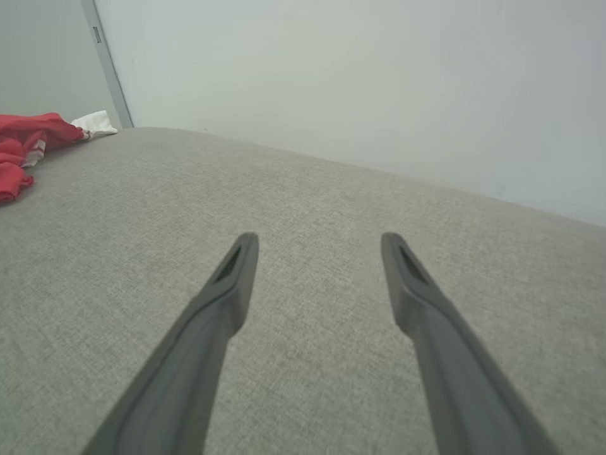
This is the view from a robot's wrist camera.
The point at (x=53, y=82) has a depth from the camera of 0.750 m.
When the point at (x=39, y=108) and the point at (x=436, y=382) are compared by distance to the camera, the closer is the point at (x=436, y=382).
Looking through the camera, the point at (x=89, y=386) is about 0.147 m away.
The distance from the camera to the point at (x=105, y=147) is 0.445 m.
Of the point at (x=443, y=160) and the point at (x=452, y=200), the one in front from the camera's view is the point at (x=452, y=200).
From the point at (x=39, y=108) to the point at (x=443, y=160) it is 0.916 m.
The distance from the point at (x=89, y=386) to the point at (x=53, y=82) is 0.899 m.
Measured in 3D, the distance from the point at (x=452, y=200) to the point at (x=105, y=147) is 0.462 m.
